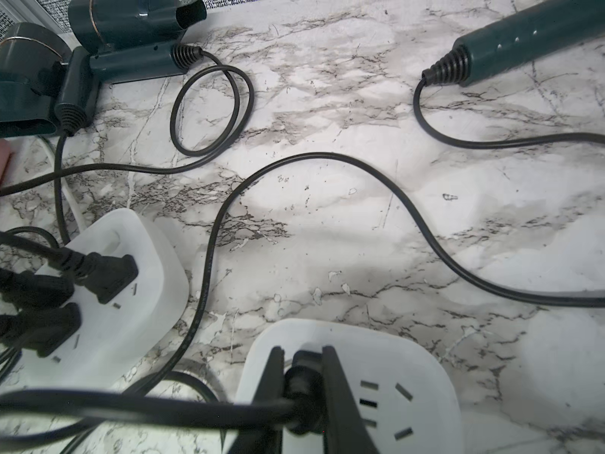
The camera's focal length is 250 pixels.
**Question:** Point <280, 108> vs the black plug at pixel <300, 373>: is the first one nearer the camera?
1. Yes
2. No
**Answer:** 2

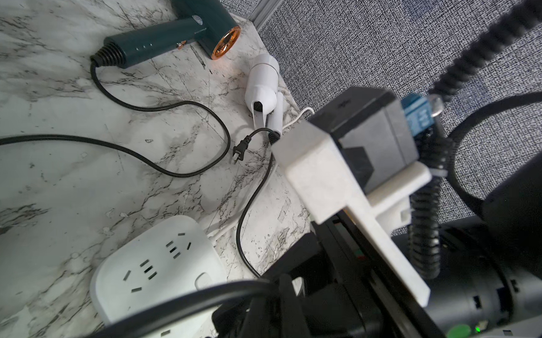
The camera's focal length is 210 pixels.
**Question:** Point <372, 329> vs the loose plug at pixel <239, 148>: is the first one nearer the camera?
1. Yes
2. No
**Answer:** 1

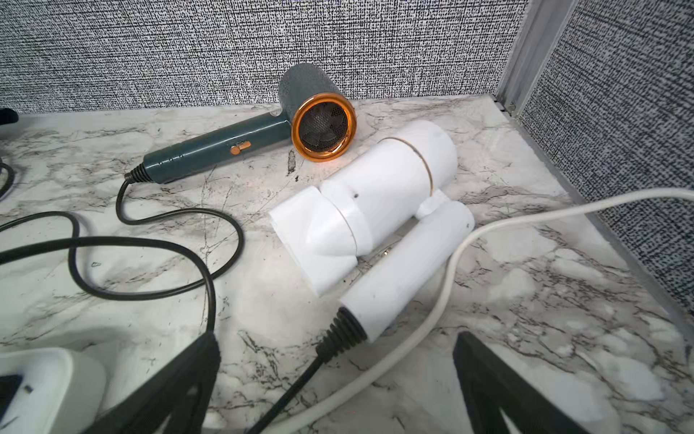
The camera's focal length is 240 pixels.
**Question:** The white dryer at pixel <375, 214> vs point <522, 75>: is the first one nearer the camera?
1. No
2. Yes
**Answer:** 2

